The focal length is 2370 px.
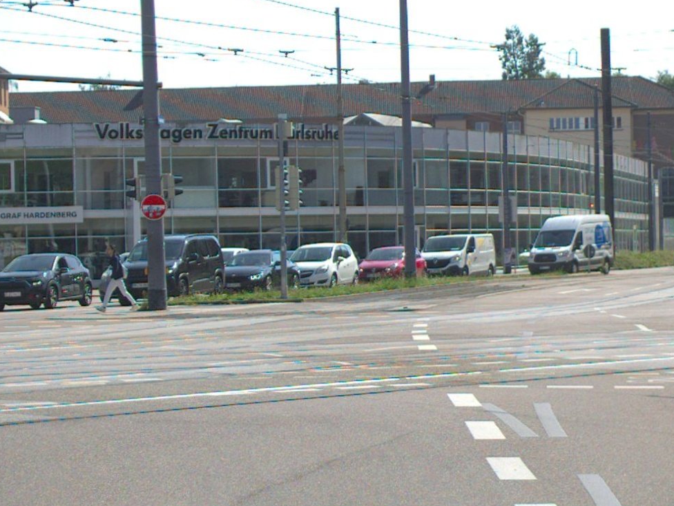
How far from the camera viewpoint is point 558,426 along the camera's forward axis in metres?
20.0

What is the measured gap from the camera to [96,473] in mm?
16385

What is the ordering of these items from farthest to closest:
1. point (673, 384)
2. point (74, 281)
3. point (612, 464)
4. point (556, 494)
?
point (74, 281) → point (673, 384) → point (612, 464) → point (556, 494)

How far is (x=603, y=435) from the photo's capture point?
19.2 meters

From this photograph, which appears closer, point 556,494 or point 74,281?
point 556,494

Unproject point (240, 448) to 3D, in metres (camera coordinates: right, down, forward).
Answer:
(-0.73, 1.48, 17.98)

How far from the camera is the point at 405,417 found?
20615mm

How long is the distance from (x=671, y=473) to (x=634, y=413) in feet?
15.3

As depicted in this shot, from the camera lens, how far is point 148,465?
1685cm

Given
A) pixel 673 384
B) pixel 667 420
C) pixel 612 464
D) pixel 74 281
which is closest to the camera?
pixel 612 464

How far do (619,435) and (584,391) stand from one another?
14.0 ft

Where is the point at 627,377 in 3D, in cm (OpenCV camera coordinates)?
(310, 132, 2528)

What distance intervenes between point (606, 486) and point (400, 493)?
142 cm

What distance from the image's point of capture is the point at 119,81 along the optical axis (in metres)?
56.1

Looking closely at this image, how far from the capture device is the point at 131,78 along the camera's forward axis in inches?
2211

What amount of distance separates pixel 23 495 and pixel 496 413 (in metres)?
7.03

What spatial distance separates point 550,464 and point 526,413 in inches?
159

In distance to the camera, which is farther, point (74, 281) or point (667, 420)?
point (74, 281)

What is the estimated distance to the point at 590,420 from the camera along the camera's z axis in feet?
66.9

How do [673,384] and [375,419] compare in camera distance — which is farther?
[673,384]

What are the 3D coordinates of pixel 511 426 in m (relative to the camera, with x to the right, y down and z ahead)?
(1.47, 1.45, 19.92)

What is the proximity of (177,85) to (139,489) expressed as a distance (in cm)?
4101

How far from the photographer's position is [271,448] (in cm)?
1800
